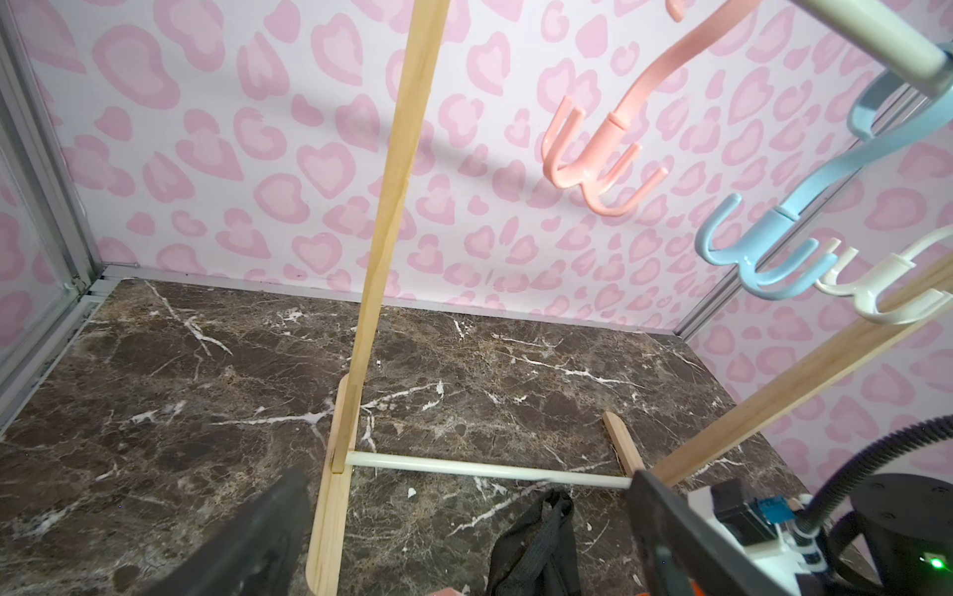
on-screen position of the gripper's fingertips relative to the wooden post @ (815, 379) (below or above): below
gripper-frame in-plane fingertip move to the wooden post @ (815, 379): right 34cm, then down 13cm
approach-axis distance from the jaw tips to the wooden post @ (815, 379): 19cm
